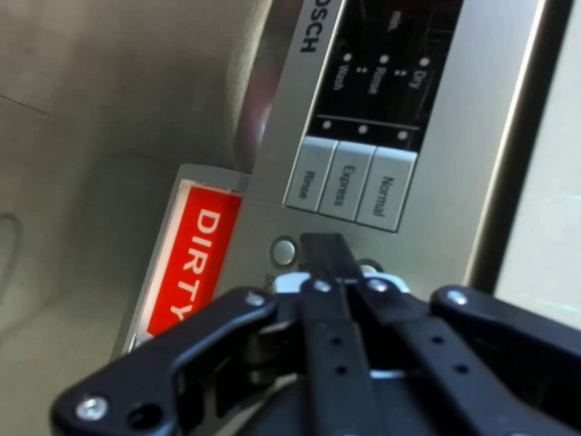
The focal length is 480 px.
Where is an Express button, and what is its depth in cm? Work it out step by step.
Location: (348, 181)
Edge pixels: (335, 217), (357, 144)
Apparent span = √((357 - 335)² + (217 - 144)²) = 76 px
Physical span ≈ 3.0 cm
Depth = focal length × physical span / apparent span = 480 × 3.0 / 76 = 18.9 cm
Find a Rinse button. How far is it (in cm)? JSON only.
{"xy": [310, 173], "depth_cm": 19.4}
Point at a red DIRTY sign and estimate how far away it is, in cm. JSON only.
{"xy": [201, 247], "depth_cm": 23.1}
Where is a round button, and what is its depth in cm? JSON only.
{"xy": [283, 252], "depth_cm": 19.4}
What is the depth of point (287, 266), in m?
0.191
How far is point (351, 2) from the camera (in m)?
0.202
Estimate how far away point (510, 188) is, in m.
0.161
